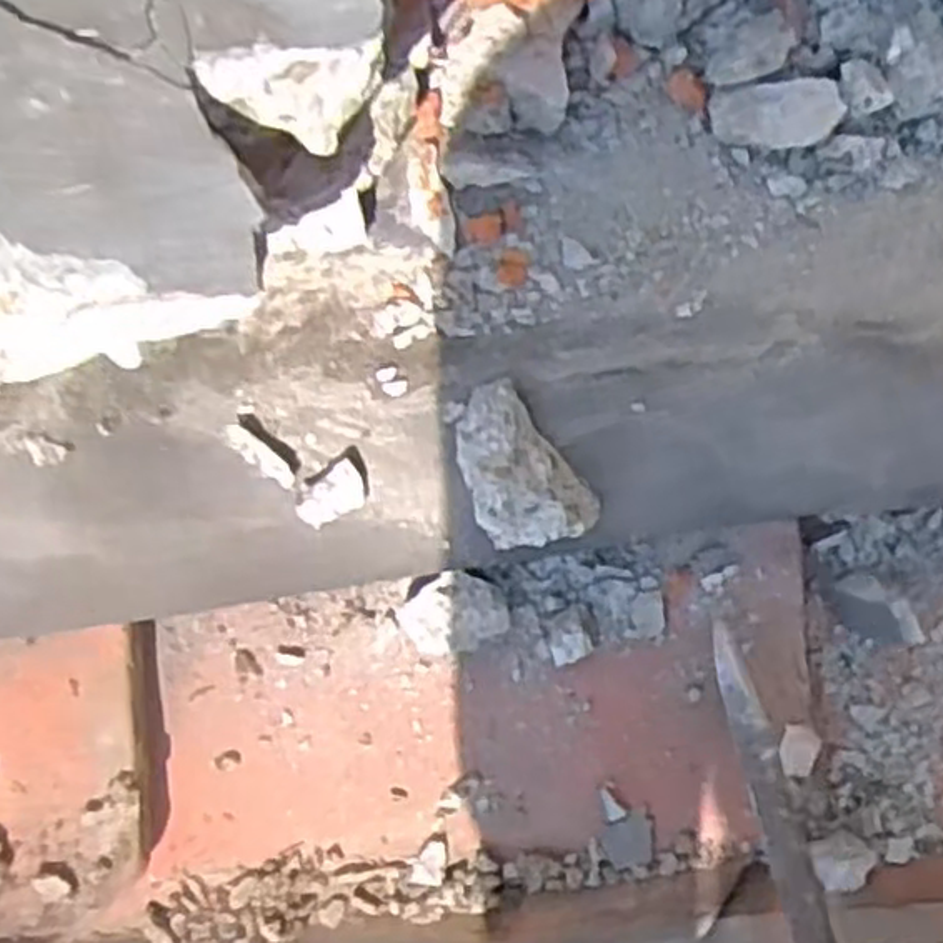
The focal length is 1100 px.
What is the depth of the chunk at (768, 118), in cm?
34.2
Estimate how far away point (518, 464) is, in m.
0.309
